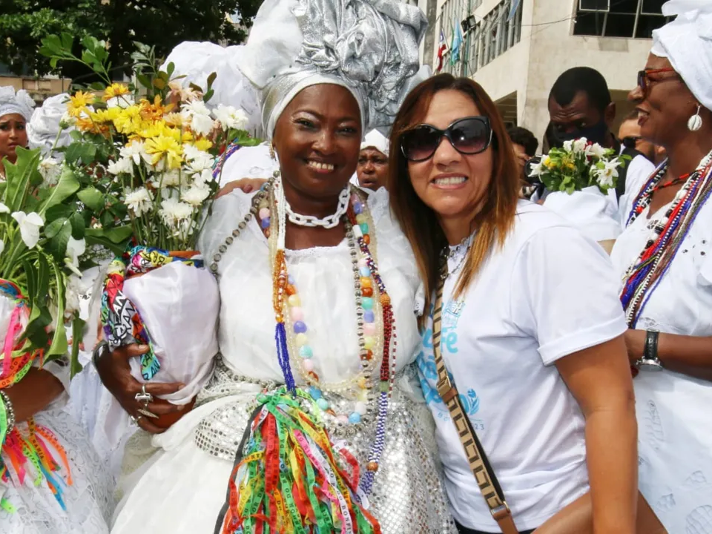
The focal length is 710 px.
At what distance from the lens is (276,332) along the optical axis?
2179 millimetres

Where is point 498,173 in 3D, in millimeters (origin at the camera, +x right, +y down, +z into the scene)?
(441, -290, 2185)

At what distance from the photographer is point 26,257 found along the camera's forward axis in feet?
6.69

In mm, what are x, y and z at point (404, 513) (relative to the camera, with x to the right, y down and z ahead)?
(144, 730, 2095)

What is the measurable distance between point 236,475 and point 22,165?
112 centimetres

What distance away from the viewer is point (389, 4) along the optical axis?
2351 millimetres

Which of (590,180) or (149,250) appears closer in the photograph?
(149,250)

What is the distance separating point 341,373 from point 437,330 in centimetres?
34

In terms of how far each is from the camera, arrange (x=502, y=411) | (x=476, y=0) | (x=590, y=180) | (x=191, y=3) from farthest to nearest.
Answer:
1. (x=476, y=0)
2. (x=191, y=3)
3. (x=590, y=180)
4. (x=502, y=411)

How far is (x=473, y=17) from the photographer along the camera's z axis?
22.1m

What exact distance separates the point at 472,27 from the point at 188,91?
2160 centimetres

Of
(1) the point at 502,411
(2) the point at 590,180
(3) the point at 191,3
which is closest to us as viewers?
(1) the point at 502,411

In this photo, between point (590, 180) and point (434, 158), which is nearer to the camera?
point (434, 158)

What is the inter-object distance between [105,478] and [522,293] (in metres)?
1.57

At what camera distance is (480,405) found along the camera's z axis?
208 centimetres

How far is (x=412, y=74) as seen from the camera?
2.48 metres

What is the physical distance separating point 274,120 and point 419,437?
116 centimetres

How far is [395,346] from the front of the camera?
7.44 feet

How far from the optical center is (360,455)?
2141mm

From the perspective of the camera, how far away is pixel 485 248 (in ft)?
6.87

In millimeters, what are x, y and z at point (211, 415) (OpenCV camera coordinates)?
(-440, 454, 2161)

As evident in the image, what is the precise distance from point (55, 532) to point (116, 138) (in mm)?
1220
